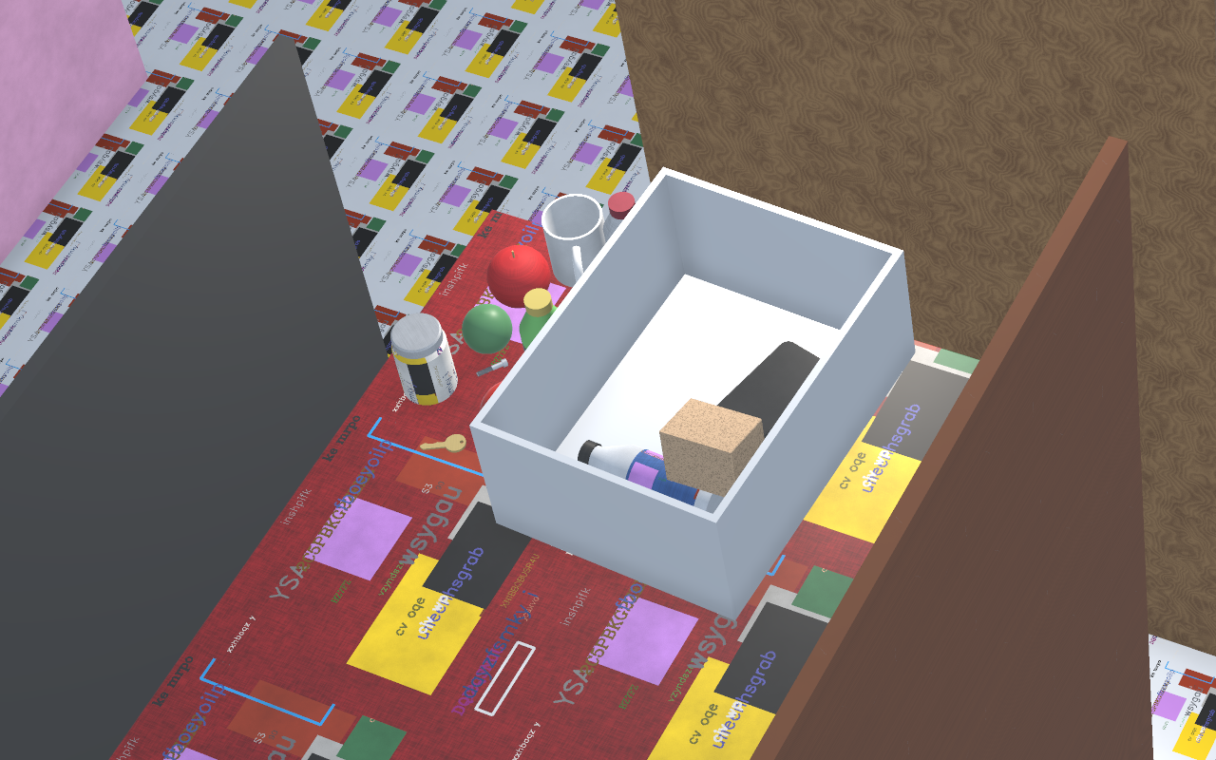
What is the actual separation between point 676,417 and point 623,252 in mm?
224

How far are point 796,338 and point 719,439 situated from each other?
10.76 inches

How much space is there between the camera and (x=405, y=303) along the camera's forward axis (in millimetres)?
5284

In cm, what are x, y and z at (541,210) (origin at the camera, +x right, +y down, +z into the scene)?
(-10.3, -26.0, 536.5)

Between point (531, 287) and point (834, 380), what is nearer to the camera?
point (834, 380)

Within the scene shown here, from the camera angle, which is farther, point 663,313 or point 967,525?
point 663,313

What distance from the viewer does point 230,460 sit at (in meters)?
4.195

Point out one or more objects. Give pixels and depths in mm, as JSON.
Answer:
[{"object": "ball", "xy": [486, 329], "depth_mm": 3902}, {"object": "mug", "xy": [573, 235], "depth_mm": 4017}]

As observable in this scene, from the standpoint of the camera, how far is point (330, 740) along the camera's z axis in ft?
11.938

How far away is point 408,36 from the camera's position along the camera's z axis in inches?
222.43

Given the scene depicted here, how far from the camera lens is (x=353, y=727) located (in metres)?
3.645

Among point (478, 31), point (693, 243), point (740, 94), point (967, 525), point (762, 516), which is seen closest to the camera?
point (967, 525)

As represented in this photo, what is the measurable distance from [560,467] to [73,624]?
0.692 m

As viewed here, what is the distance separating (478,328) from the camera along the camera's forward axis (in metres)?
3.904

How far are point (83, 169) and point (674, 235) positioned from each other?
1.887 meters

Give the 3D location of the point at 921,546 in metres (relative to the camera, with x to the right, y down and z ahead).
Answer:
(0.290, 0.155, 3.251)

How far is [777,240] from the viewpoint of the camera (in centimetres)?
382.6

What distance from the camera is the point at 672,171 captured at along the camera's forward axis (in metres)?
3.849
